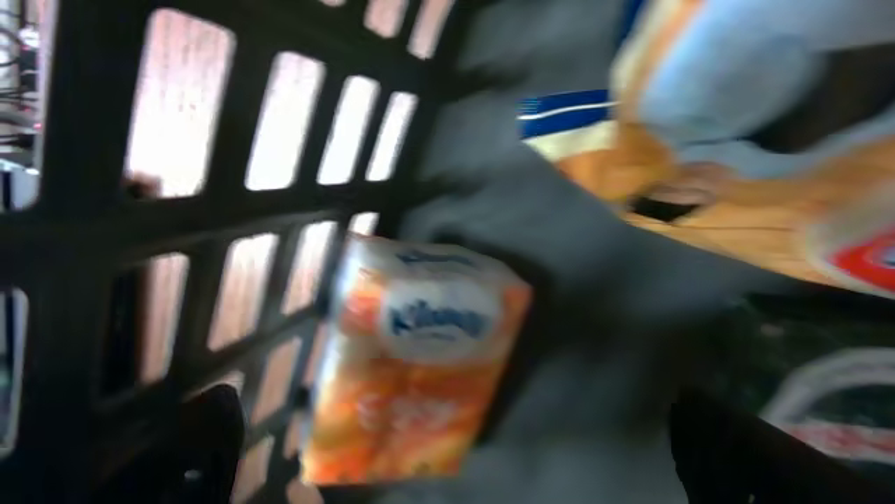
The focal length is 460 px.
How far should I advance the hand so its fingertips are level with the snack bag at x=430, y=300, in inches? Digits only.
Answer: 1.2
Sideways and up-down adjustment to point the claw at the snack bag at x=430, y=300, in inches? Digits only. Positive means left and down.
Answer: 0.2, -0.4
